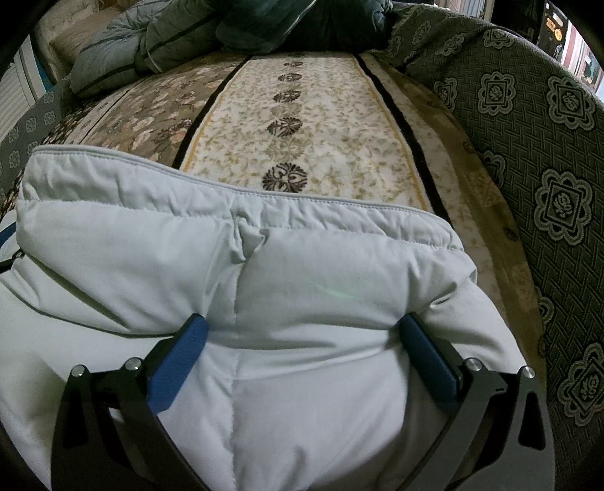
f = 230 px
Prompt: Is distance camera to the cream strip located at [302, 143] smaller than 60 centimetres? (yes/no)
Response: yes

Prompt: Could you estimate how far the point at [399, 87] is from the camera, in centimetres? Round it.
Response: 32 centimetres, roughly.

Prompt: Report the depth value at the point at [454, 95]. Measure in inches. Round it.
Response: Somewhere near 10 inches.

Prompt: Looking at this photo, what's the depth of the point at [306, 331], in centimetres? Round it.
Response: The point at [306, 331] sits about 11 centimetres away.

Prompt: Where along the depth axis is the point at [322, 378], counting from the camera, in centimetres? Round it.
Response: Roughly 10 centimetres from the viewpoint.

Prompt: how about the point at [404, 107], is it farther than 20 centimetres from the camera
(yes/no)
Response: yes

